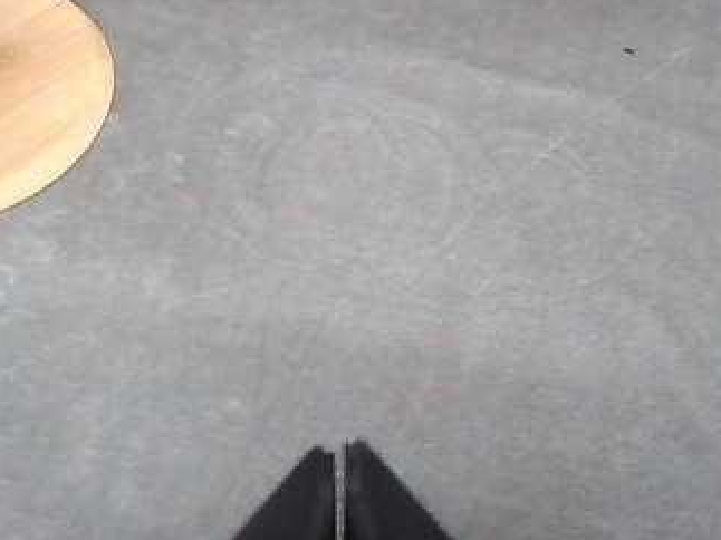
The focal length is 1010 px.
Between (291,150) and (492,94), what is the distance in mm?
99

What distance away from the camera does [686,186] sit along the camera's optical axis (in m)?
0.44

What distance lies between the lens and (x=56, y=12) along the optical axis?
492 millimetres

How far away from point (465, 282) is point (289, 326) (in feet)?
0.25

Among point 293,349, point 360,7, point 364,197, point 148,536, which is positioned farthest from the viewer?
point 360,7

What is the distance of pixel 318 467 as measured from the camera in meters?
0.12

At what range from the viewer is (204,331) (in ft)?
1.34

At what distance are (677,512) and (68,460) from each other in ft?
0.73

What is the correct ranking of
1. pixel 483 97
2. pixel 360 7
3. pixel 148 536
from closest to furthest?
pixel 148 536, pixel 483 97, pixel 360 7

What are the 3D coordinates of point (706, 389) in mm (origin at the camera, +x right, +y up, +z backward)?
(133, -46, -393)

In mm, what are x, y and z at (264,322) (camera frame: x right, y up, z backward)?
(-39, -21, -410)

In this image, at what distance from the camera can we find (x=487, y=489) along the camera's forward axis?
0.37 m

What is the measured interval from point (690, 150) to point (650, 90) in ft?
0.12

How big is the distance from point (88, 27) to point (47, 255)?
12.6 cm

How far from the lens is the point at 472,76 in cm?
48.0

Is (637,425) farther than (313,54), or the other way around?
(313,54)

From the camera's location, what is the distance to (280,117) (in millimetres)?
468

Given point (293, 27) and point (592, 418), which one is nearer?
point (592, 418)

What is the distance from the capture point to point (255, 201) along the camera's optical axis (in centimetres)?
44.2

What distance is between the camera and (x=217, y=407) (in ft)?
1.28

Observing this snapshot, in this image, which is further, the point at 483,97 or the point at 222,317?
the point at 483,97

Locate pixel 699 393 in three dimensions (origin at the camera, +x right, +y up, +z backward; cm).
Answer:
(13.0, -4.7, -39.2)

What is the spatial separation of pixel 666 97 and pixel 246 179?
0.20m
